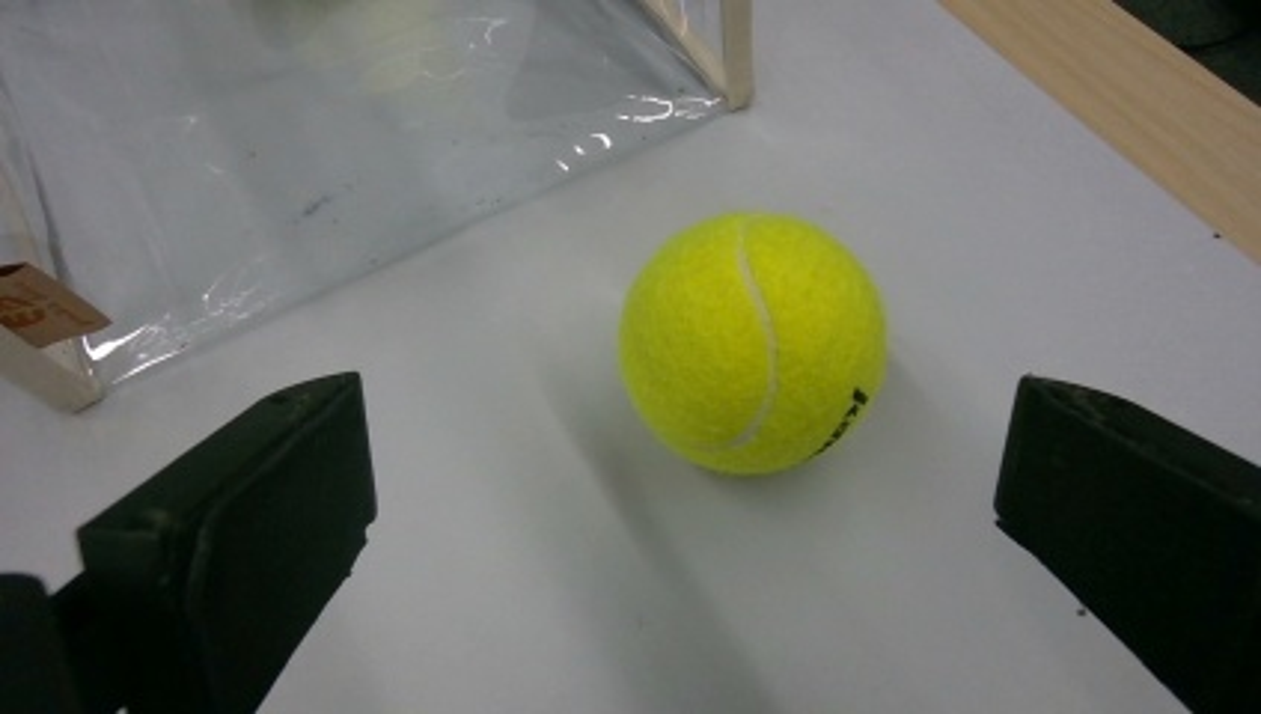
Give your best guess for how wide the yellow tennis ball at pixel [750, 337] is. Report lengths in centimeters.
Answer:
6.1cm
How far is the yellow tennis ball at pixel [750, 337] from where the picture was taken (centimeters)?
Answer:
13.7cm
